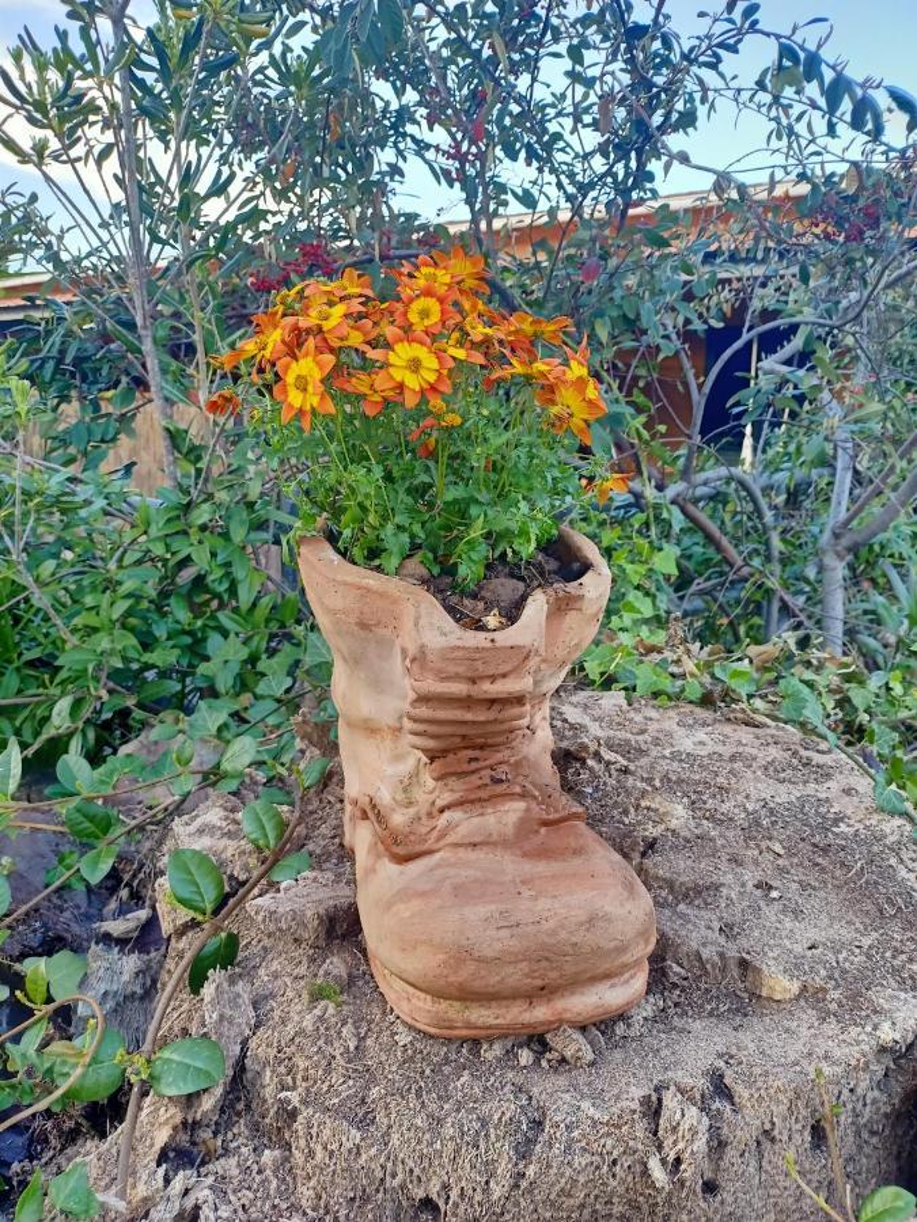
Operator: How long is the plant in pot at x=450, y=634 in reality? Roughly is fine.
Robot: 36 centimeters
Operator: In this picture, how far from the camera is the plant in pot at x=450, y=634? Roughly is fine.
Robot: 58 centimeters
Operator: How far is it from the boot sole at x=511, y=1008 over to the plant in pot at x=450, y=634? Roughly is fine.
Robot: 16 centimeters
